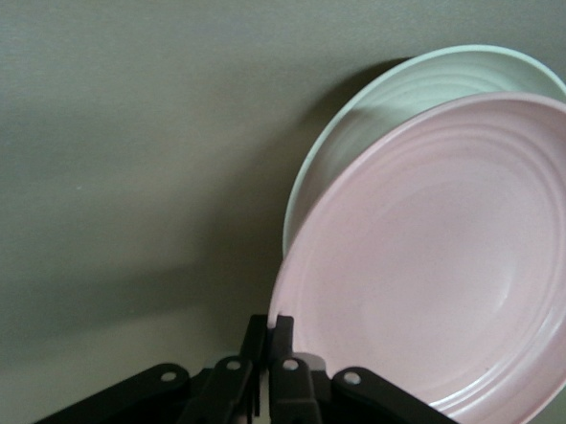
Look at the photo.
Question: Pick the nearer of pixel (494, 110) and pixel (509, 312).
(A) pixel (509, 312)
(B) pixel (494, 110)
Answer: B

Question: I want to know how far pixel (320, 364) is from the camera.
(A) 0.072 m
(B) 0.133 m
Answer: B

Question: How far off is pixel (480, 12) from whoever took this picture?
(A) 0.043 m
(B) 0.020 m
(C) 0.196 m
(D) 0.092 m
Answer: C

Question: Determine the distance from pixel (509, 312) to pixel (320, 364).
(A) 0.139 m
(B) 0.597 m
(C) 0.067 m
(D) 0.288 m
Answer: A

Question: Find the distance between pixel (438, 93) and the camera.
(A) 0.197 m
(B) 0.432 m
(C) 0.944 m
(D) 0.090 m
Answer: A

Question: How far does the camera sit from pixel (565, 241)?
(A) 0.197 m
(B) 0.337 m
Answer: A

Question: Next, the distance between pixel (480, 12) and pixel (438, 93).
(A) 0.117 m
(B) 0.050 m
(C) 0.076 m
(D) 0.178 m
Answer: B

